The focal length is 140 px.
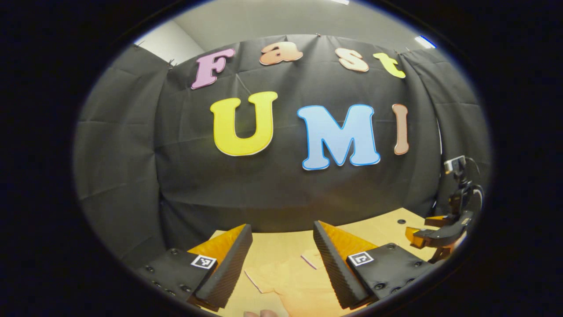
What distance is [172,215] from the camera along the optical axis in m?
0.677

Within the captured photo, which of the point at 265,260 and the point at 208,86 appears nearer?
the point at 265,260

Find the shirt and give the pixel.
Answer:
(294, 277)

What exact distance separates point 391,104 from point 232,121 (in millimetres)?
1000

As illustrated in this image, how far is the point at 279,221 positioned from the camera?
0.663 meters

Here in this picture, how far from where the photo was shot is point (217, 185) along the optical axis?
2.203 feet

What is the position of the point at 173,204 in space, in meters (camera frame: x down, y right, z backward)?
(0.317, -0.695, -0.677)

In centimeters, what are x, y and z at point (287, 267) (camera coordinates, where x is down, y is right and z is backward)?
(47.0, 2.8, -39.8)

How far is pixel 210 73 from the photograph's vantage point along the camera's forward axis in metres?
0.776

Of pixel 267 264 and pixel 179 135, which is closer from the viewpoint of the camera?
pixel 267 264

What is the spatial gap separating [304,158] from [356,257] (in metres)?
0.608

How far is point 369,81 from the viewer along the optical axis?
65.7cm

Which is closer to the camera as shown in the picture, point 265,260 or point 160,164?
point 265,260

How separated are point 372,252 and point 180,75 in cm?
149.4

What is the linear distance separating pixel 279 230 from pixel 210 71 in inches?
51.85

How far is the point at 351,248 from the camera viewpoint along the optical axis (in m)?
0.078

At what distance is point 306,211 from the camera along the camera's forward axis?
656mm

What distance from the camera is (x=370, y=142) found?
0.628 metres
